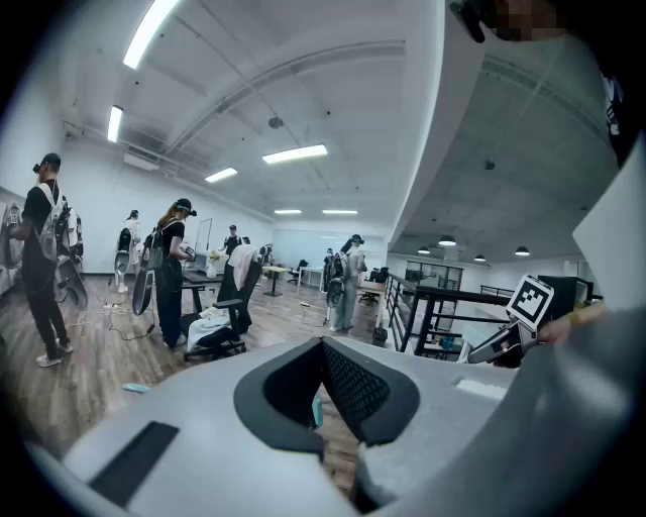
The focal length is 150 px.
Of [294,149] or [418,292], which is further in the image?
[294,149]

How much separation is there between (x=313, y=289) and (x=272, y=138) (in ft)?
15.68

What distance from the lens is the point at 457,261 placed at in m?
6.01

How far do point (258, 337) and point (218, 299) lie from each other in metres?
0.79

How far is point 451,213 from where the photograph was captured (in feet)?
12.95

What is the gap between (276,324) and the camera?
2.32 m

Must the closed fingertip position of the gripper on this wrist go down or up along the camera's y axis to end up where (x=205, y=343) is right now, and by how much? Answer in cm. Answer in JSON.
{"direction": "down", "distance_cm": 54.9}

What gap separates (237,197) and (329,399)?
19.704ft

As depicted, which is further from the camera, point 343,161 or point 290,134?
point 343,161

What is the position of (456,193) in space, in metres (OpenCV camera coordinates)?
(3.381, -1.695, 2.917)

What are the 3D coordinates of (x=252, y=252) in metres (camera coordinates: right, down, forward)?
(-0.641, -0.074, 1.353)

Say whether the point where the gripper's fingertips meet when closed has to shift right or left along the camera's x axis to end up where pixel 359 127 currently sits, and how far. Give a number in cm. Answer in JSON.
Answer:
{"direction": "right", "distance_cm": 72.2}

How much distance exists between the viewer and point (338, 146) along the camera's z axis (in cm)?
301.0

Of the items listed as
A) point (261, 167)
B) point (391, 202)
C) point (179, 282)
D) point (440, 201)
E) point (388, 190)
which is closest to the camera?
point (179, 282)

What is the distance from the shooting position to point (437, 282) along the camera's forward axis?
6.66m

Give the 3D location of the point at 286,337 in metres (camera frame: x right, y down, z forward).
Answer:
(-0.493, 1.070, 1.969)

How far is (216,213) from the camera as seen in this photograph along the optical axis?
14.698 feet

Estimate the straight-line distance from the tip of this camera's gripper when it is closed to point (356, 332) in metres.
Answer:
2.65

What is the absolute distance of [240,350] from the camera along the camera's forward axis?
4.765 feet

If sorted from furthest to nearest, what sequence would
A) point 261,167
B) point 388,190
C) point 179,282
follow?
point 388,190 → point 261,167 → point 179,282

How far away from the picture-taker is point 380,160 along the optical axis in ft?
10.57

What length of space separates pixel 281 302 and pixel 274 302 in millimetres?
168

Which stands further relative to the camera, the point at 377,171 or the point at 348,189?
the point at 348,189

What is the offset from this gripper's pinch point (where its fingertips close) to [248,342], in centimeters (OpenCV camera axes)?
(-91.0, 96.3, 155.2)

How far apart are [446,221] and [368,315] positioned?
4.52 meters

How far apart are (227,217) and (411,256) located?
27.254 feet

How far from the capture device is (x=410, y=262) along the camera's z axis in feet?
23.25
